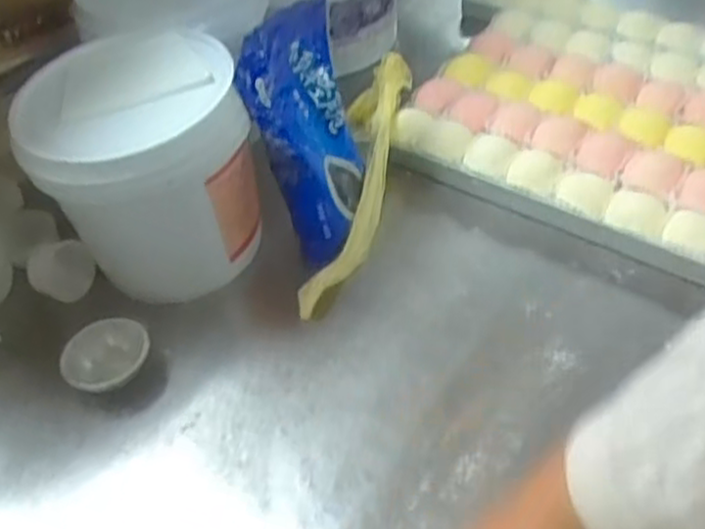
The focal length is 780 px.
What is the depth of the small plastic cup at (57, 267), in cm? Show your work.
Edges: (26, 270), (96, 270)
Actual size ≈ 6.7 cm
Apparent size = 96 − 26 = 70 px
Depth = focal length × actual size / apparent size = 780 × 6.7 / 70 = 74.7 cm
